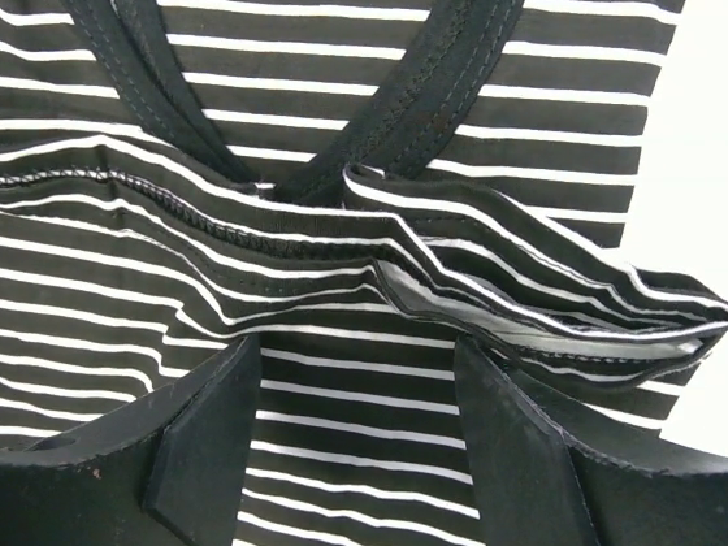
which one closer to camera, the point at (570, 70) or the point at (38, 436)?
(A) the point at (570, 70)
(B) the point at (38, 436)
(A)
which one closer to camera, the point at (91, 225) or the point at (601, 79)?
(A) the point at (601, 79)
(B) the point at (91, 225)
(A)
which one closer to camera, the point at (239, 11) or the point at (64, 221)?
(A) the point at (239, 11)
(B) the point at (64, 221)
(A)
In this picture, how far from the camera is the point at (268, 61)?
(A) 28.4 centimetres
(B) 6.7 centimetres
(C) 13.8 centimetres
(C)
What is the true 3D distance from the point at (91, 225) to the point at (38, 436)?
(A) 8.8 centimetres
(B) 13.3 centimetres
(A)
What's the length of the vector from the point at (64, 221) to the point at (268, 61)?
(A) 19.9 centimetres
(B) 8.2 centimetres
(C) 12.8 centimetres
(B)
Estimate how far the point at (570, 70) lies from the point at (601, 79) in the physical scene.
0.8 centimetres
